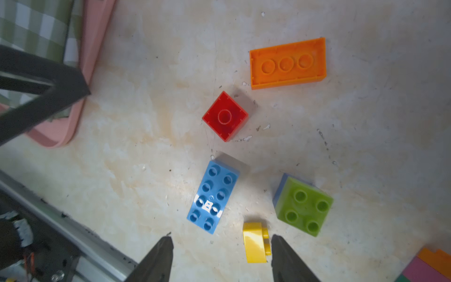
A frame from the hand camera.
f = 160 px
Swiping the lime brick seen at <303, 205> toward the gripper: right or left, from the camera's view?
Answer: left
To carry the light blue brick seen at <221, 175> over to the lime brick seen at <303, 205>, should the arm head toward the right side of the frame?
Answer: yes
